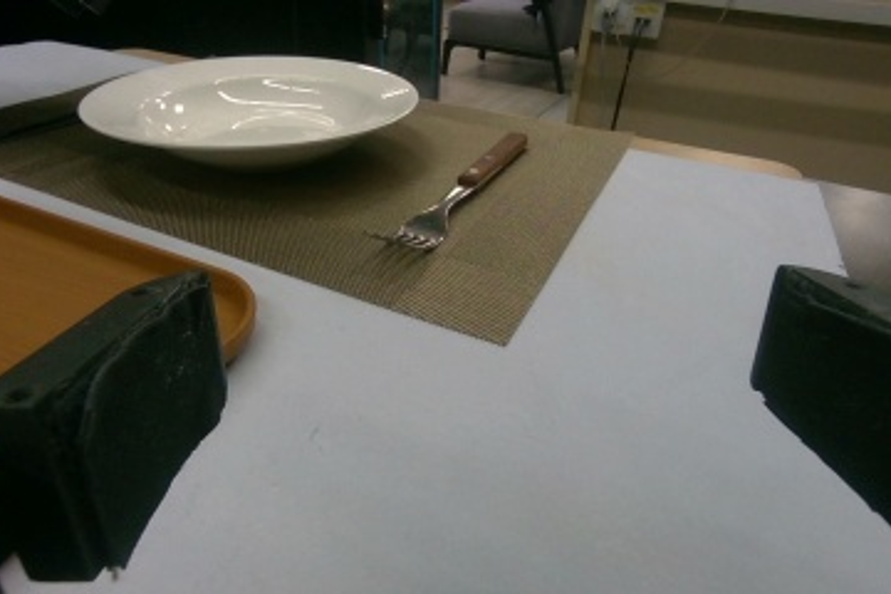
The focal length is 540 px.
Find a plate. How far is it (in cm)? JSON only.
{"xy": [258, 112], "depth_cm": 41.2}
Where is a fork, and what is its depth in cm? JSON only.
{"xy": [421, 231], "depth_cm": 28.7}
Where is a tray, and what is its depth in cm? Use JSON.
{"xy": [25, 268], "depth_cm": 23.5}
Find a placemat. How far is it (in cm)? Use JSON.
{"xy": [288, 219], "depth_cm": 29.4}
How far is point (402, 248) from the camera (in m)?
0.273
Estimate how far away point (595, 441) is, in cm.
17.5
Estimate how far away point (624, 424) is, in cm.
18.1
